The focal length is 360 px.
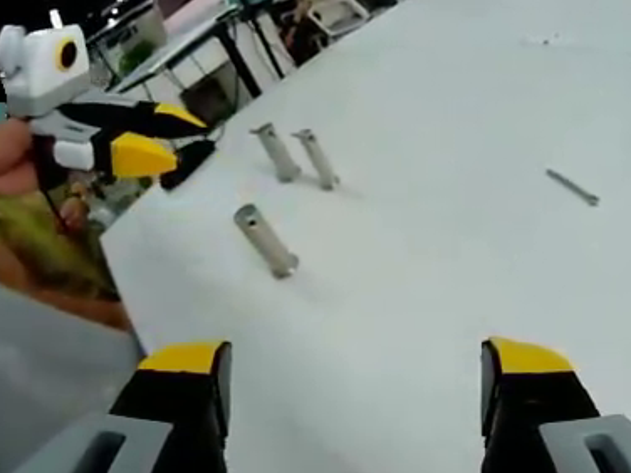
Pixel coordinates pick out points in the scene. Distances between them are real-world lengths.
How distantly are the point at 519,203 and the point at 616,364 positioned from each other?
138mm

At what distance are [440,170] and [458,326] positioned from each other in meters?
0.149

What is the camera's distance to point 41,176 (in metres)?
0.246

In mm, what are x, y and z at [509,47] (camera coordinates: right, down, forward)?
(270, -258, 391)

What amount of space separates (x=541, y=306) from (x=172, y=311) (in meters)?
0.299

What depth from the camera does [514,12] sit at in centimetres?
47.8

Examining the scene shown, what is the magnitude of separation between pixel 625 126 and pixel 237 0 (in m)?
1.975

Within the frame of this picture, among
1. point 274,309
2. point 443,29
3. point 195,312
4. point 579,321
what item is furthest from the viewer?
point 443,29

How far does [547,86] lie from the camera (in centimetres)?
29.8

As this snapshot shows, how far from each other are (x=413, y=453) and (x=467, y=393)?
43 mm

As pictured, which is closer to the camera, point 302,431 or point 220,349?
point 220,349

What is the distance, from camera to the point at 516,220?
21.9cm

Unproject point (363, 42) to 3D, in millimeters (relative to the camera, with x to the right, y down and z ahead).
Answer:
(93, -391, 640)

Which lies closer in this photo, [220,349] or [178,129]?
[220,349]

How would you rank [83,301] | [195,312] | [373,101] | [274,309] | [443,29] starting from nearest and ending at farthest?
[274,309] < [195,312] < [373,101] < [443,29] < [83,301]

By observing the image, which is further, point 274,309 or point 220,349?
point 274,309

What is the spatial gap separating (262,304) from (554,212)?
226 millimetres

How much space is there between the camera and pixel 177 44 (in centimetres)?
61.1

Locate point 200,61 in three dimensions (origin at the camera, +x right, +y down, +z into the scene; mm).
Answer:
(-685, -982, 1793)

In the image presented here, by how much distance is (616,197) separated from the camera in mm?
184

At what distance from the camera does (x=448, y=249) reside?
0.761ft

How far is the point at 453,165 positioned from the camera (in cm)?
28.5

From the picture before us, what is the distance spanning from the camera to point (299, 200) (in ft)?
1.137
